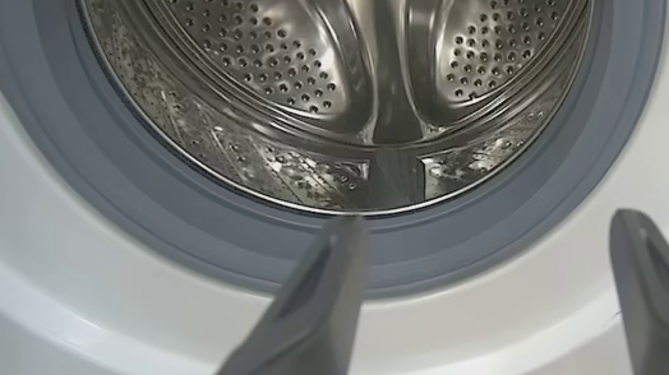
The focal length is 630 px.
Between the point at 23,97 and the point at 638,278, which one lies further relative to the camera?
the point at 23,97

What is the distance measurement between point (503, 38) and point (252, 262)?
1.204 ft

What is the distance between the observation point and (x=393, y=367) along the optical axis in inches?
16.51

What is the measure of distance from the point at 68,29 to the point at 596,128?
0.28 meters

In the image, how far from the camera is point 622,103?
0.30m

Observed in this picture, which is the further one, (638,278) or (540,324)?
(540,324)

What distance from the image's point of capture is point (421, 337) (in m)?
0.41

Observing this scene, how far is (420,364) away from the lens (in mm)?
416

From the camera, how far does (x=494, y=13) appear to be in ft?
1.96

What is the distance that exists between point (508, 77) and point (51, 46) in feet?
1.44

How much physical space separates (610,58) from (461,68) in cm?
34.9

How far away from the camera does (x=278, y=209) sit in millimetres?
442

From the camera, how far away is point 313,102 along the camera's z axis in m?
0.69

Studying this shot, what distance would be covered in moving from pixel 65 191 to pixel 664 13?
32.5 centimetres

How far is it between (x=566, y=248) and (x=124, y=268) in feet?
0.84

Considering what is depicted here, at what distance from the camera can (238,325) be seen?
1.344 feet

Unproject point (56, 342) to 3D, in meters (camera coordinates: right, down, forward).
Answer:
(-0.151, 0.086, 0.399)

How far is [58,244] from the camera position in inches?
15.03

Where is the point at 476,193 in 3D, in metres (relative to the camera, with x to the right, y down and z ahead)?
(0.092, 0.005, 0.394)

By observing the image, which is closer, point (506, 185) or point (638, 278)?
point (638, 278)

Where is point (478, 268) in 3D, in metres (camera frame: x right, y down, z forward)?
(0.087, 0.050, 0.372)
